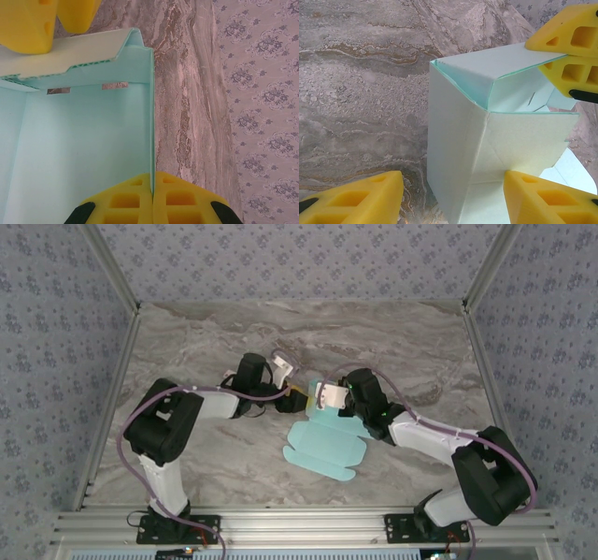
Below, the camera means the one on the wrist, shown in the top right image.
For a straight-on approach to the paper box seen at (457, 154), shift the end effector 0.2 cm right and 1.4 cm up.
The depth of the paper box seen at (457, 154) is 9.1 cm.
